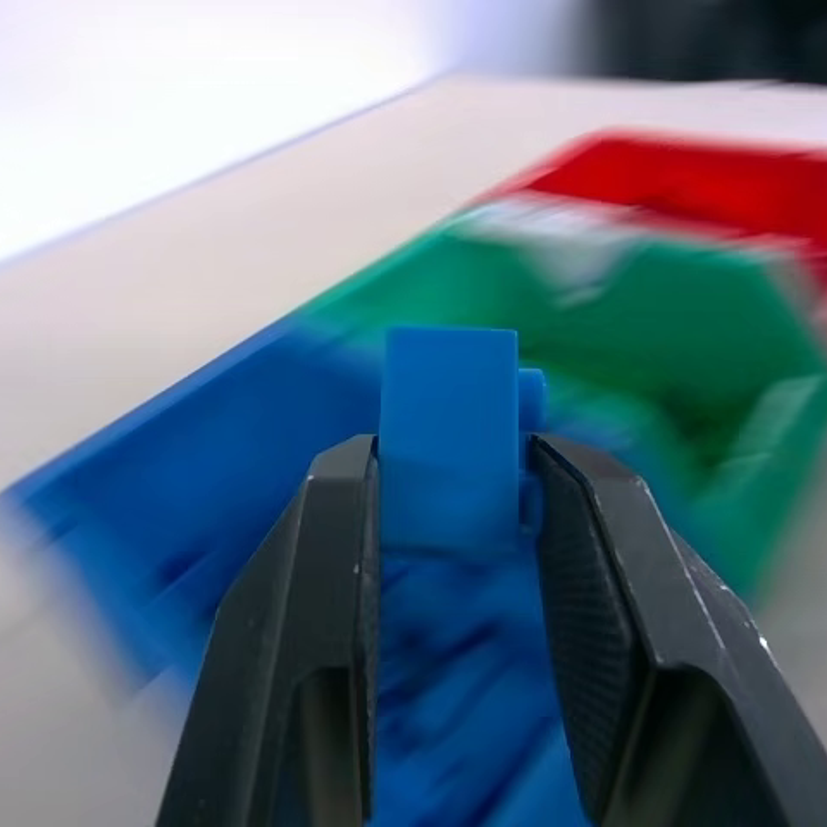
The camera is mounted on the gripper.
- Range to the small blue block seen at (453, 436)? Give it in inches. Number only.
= 3.6
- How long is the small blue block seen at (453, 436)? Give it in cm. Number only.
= 3.0
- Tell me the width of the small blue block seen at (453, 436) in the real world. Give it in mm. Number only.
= 19
